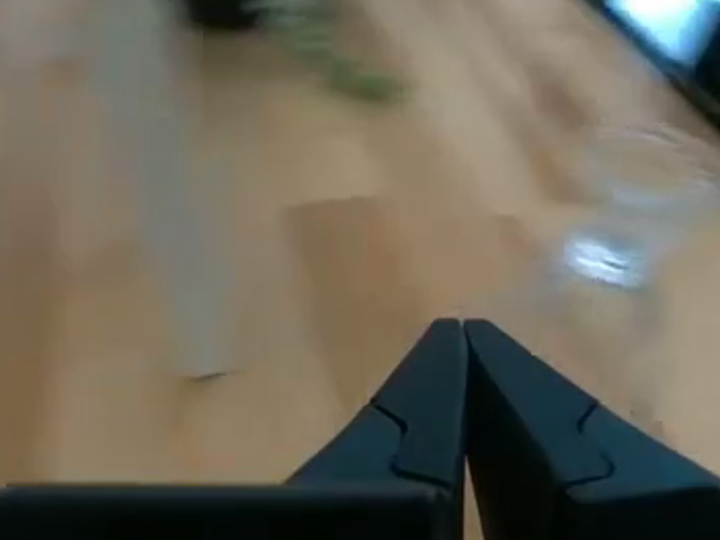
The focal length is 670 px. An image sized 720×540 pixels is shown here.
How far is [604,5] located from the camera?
43.7 cm

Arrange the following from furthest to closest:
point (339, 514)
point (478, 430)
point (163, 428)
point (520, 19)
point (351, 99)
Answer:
point (520, 19) → point (351, 99) → point (163, 428) → point (478, 430) → point (339, 514)

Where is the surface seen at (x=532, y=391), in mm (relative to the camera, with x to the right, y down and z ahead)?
(20, 14, 78)

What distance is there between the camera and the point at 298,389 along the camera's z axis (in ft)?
0.786

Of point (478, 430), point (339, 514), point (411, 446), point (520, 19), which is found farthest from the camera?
point (520, 19)

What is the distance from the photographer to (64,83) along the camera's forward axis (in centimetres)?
36.0

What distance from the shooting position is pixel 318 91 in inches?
14.21

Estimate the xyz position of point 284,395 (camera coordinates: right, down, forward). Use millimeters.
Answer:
(-26, 44, 238)

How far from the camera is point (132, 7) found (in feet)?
0.443

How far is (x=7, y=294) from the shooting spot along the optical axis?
0.265 m

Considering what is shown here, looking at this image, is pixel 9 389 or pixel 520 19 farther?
pixel 520 19

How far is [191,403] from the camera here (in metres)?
0.236

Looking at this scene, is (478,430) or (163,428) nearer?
(478,430)

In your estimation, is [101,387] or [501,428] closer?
[501,428]

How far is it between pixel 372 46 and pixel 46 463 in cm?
28.2

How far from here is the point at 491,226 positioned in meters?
0.294

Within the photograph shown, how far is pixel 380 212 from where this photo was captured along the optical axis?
29.9 cm

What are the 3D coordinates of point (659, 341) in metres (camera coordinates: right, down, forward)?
(0.117, 0.028, 0.254)

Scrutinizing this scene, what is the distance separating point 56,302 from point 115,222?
4.5cm

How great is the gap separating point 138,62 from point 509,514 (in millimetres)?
120

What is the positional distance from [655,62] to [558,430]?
382mm

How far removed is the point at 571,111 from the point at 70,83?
0.886 feet

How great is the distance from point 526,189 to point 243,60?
0.180 metres
